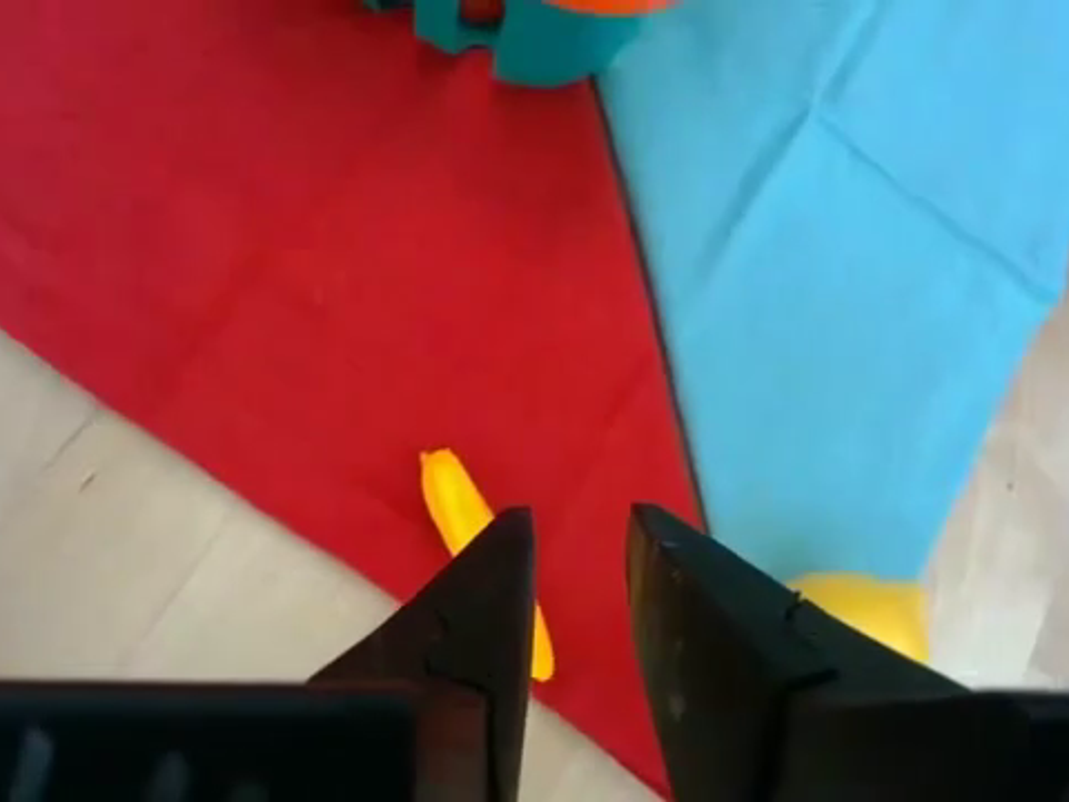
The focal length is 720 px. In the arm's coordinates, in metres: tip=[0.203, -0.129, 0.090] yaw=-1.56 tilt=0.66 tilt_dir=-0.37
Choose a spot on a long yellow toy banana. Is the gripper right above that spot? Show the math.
Long yellow toy banana: pixel (459, 513)
Spot straight below the gripper: (436, 566)
Error right in the image ≈ 0.003 m
Error up in the image ≈ 0.014 m
Image right, in the arm's axes = (cos(yaw), sin(yaw)) = (cos(-1.56), sin(-1.56)) = (0.011, -1.000)
Image up, in the arm's axes = (-sin(yaw), cos(yaw)) = (1.000, 0.011)
Move = error right · image right + error up · image up = 0.003 · (0.011, -1.000) + 0.014 · (1.000, 0.011) = (0.014, -0.003) m
New position = tip + move = (0.203, -0.129) + (0.014, -0.003) = (0.217, -0.132) m
Distance to move = √(0.014² + (-0.003)²) = 0.014 m
Lined up (within 0.02 m)? 0.014 < 0.02, so yes
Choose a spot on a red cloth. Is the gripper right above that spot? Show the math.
Red cloth: pixel (288, 226)
Spot straight below the gripper: (436, 566)
Error right in the image ≈ -0.047 m
Error up in the image ≈ 0.098 m
Image right, in the arm's axes = (cos(yaw), sin(yaw)) = (cos(-1.56), sin(-1.56)) = (0.011, -1.000)
Image up, in the arm's axes = (-sin(yaw), cos(yaw)) = (1.000, 0.011)
Move = error right · image right + error up · image up = -0.047 · (0.011, -1.000) + 0.098 · (1.000, 0.011) = (0.097, 0.048) m
New position = tip + move = (0.203, -0.129) + (0.097, 0.048) = (0.300, -0.081) m
Distance to move = √(0.097² + 0.048²) = 0.108 m
Lined up (within 0.02 m)? 0.108 ≥ 0.02, so no
